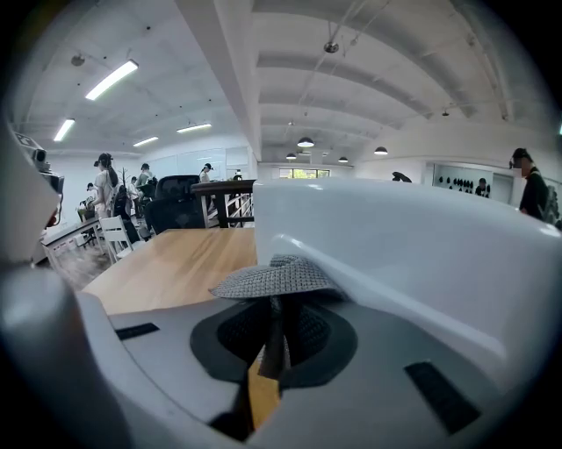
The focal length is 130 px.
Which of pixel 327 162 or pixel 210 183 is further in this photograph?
pixel 327 162

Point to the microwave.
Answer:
(421, 255)

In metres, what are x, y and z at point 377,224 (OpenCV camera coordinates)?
(0.042, 0.001, 0.050)

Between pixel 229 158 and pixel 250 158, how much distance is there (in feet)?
2.769

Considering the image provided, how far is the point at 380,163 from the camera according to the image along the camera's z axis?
4.685m

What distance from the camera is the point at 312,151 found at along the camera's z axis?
5.515 metres

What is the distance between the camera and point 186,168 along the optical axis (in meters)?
4.576

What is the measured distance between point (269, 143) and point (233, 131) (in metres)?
1.657

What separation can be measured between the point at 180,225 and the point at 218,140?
504.0 cm

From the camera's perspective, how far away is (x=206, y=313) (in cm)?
5.9

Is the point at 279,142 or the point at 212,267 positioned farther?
the point at 279,142

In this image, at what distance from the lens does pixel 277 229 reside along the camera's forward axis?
0.404ft

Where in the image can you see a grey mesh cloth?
[276,275]

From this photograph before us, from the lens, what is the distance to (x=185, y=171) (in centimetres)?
459.4

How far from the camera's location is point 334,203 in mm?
67

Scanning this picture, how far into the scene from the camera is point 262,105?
3.408 m

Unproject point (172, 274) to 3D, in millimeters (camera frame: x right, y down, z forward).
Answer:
(-340, 164, 337)

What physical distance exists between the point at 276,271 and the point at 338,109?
5.372m

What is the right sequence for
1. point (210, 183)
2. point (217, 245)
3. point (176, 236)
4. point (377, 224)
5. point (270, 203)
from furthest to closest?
point (210, 183)
point (176, 236)
point (217, 245)
point (270, 203)
point (377, 224)
